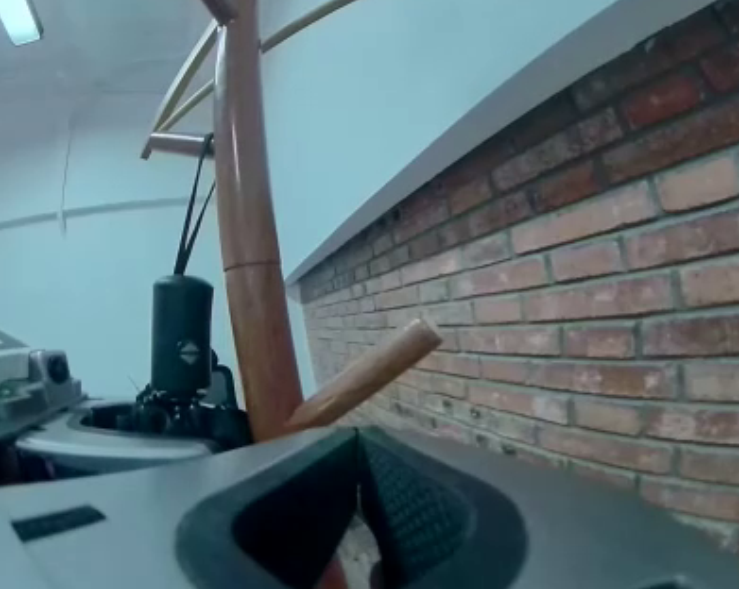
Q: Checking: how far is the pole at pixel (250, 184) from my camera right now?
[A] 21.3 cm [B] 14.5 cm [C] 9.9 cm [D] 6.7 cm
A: B
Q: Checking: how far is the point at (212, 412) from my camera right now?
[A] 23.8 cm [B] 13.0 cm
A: B
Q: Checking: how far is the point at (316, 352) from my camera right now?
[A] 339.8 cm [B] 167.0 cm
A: B
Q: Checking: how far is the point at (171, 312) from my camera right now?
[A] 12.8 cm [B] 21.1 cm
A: A
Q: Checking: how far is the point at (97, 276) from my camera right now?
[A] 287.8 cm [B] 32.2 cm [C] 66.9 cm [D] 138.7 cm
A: D
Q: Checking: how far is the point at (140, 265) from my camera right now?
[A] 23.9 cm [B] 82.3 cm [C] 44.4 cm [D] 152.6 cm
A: D
